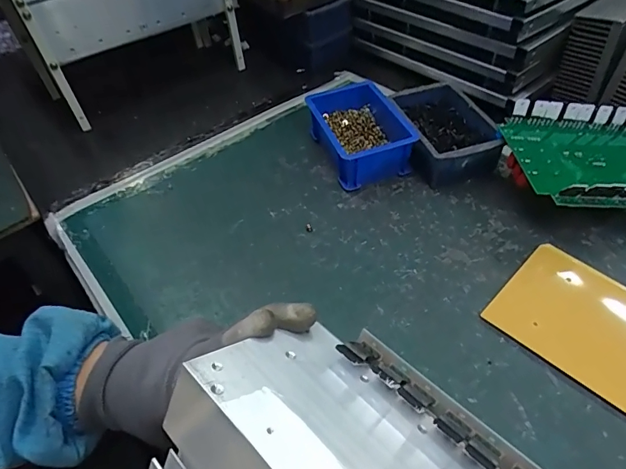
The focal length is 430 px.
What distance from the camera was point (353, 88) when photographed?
59.4 centimetres

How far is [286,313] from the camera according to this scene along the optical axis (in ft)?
0.856

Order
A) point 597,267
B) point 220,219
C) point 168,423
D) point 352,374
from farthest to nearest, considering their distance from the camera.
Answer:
point 220,219 > point 597,267 > point 352,374 > point 168,423

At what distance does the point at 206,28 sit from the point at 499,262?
0.679 meters

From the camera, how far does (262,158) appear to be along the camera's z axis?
0.587 metres

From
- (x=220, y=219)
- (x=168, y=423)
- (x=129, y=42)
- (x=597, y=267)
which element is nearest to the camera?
(x=168, y=423)

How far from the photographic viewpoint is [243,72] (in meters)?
0.775

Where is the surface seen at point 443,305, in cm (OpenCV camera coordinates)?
(12.4, 6.7, 41.1)

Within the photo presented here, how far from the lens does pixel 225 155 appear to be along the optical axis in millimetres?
602

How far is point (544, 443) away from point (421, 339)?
11.9cm

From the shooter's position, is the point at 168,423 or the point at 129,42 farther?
the point at 129,42

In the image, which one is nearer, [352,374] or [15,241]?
[352,374]

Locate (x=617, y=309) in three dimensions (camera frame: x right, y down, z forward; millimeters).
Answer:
(275, 68, 391)

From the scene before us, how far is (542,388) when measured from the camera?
0.355 m

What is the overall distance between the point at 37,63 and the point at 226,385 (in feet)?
2.406

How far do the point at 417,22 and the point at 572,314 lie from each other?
50.0cm

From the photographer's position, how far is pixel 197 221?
52.7cm

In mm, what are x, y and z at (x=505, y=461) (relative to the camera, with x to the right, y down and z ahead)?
(99, 117, 222)

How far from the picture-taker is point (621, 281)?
0.425 metres

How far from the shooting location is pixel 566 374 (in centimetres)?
36.3

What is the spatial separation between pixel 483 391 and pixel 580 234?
0.717ft

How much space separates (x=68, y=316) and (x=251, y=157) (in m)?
0.337

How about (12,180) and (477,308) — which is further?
(12,180)
